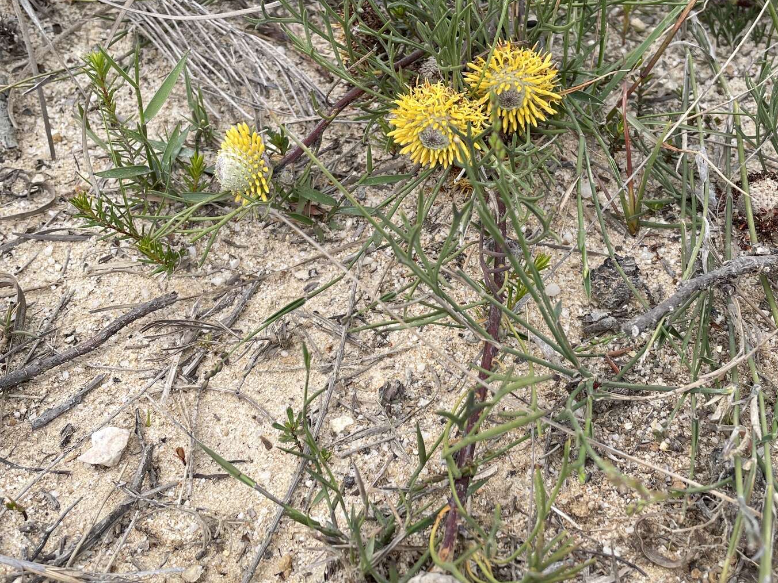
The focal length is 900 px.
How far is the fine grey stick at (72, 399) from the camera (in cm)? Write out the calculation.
Edges: (31, 427), (104, 378)
Real size ~ 2.8 cm
Size in the image = sqrt((104 - 31)**2 + (427 - 378)**2) = 88 px
Depth = focal length * real size / size in the image = 900 * 2.8 / 88 = 28.6 cm
